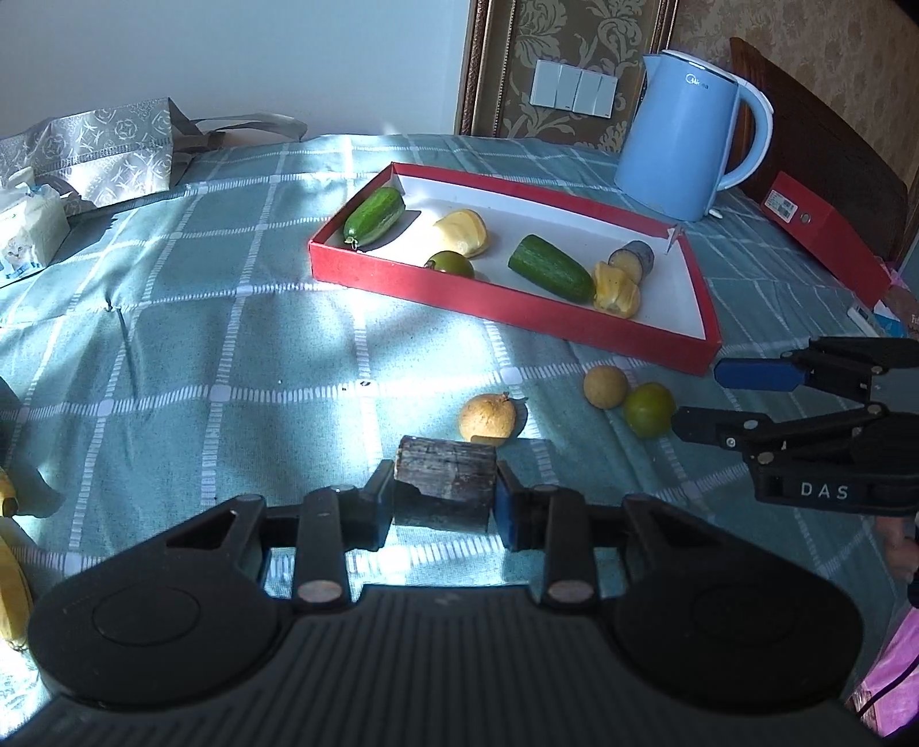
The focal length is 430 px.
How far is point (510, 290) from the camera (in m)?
0.274
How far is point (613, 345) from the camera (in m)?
0.288
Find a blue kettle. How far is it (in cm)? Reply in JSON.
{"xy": [678, 143], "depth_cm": 45.4}
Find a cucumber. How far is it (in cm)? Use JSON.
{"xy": [537, 260], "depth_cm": 31.5}
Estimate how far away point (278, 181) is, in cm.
42.9
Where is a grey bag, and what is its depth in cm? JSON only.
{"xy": [145, 143], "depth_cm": 36.3}
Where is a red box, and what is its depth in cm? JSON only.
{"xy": [563, 221], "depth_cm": 41.4}
